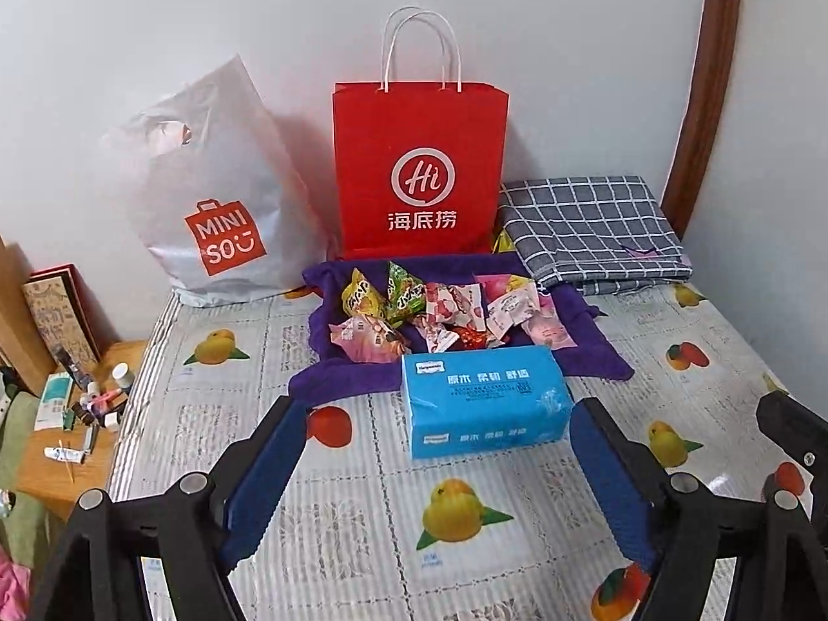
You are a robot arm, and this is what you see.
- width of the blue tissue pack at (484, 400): 98mm
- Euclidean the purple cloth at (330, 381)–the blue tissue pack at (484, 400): 158mm
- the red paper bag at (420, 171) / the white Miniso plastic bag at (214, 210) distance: 267mm
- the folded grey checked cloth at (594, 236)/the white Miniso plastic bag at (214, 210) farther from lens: the folded grey checked cloth
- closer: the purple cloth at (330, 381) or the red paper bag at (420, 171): the purple cloth
